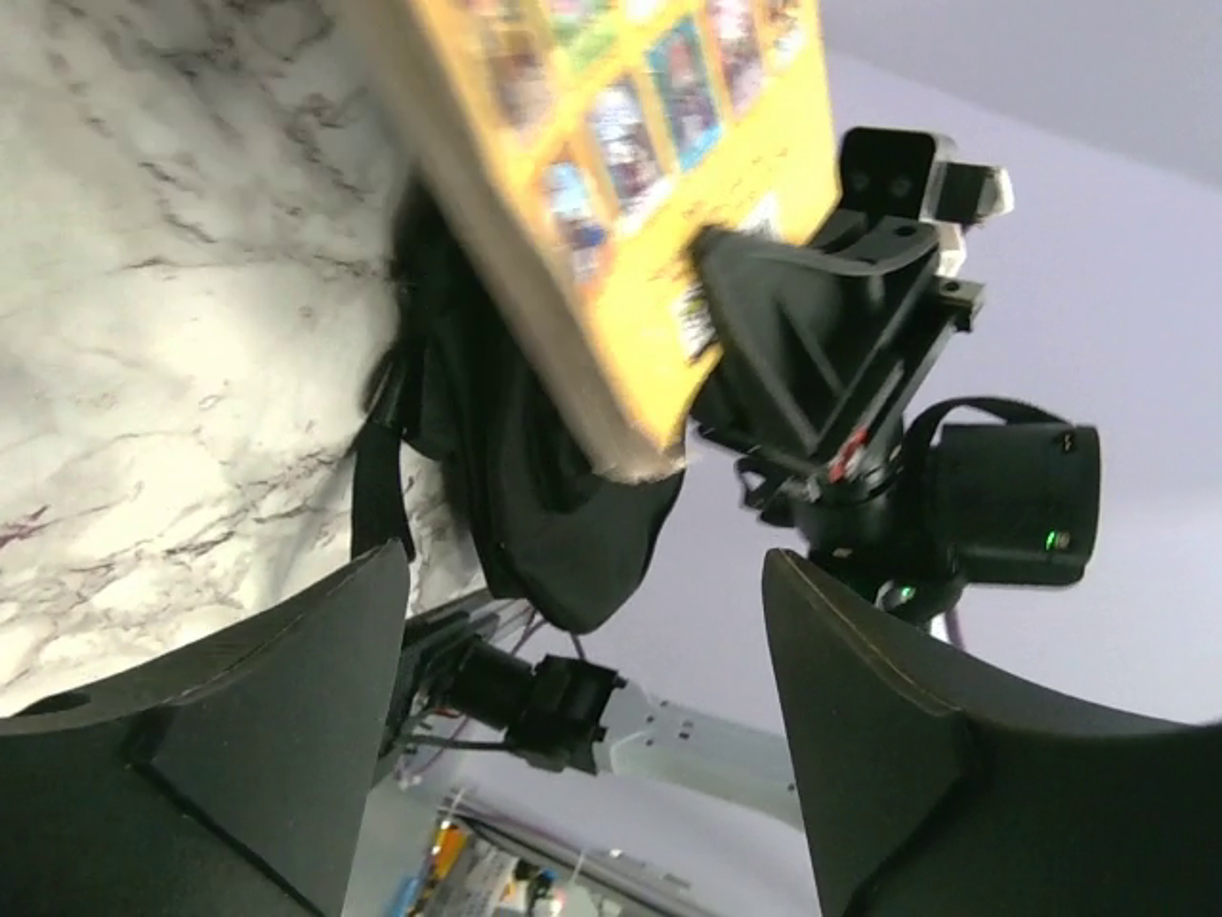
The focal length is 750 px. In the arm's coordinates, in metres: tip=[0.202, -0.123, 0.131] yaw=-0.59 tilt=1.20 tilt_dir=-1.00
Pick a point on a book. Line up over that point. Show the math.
Book: at (583, 132)
Spot straight below the gripper: (78, 348)
Offset right in the image ≈ 0.075 m
Offset up in the image ≈ 0.027 m
Image right, in the arm's axes = (cos(yaw), sin(yaw)) = (cos(-0.59), sin(-0.59)) = (0.831, -0.556)
Image up, in the arm's axes = (-sin(yaw), cos(yaw)) = (0.556, 0.831)
Move = offset right × image right + offset up × image up = 0.075 × (0.831, -0.556) + 0.027 × (0.556, 0.831) = (0.077, -0.019) m
New position = tip + move = (0.202, -0.123) + (0.077, -0.019) = (0.279, -0.142) m
Distance to move = √(0.077² + (-0.019)²) = 0.079 m
Already lined up (within 0.02 m)? 0.079 ≥ 0.02, so no
